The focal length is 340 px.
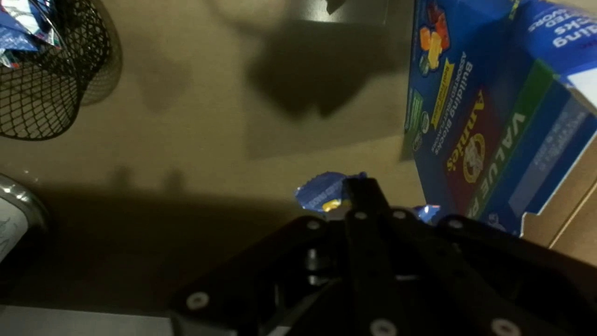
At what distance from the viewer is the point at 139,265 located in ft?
2.11

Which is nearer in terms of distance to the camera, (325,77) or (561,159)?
(561,159)

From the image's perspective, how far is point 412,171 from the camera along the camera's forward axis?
1.547 feet

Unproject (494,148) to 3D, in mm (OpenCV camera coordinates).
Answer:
(120, -13, 212)

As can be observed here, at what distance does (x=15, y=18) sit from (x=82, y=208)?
1.141ft

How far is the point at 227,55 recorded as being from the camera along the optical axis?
0.38 m

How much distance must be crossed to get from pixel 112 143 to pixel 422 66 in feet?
1.34

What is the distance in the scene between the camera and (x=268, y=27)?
0.36 metres

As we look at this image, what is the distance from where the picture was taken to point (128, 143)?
46.9 cm

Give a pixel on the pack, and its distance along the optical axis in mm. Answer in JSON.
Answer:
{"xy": [322, 192], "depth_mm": 174}

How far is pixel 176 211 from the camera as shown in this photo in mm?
552

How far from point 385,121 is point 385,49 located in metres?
0.09

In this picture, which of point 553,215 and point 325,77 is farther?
point 325,77

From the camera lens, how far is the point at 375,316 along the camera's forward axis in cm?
7.2

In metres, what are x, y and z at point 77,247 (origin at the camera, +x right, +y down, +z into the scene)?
(-0.412, 0.145, 0.631)

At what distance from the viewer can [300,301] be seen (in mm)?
117

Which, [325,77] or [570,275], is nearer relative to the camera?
[570,275]

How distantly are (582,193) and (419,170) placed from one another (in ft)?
0.53

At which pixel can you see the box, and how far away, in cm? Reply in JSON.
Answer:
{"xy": [466, 130], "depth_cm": 26.5}
